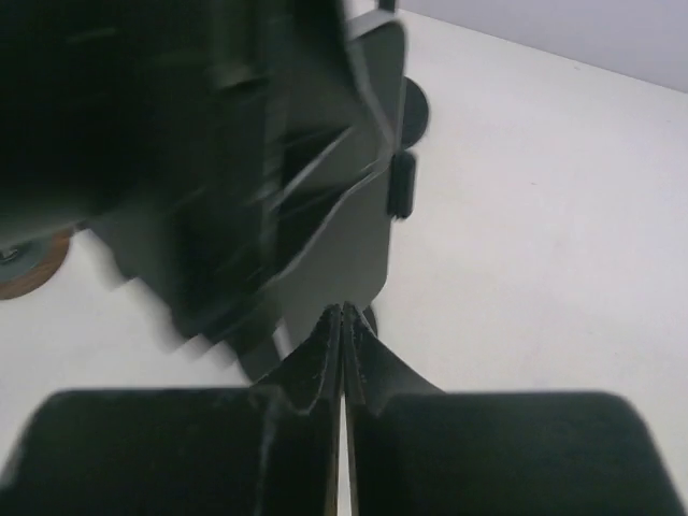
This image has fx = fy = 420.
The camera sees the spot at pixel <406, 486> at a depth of 2.9 centimeters.
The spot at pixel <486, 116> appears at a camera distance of 44.9 centimeters.
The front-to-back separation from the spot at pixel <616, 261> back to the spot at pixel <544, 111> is 8.5 centimeters.
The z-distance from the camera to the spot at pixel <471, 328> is 33.9 centimeters.
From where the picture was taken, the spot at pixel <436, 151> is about 42.6 centimeters away.
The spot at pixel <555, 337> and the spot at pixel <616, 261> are 10.0 centimeters apart.
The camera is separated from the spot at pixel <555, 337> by 33.7 centimeters.
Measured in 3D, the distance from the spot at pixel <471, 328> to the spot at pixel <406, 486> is 32.7 centimeters.
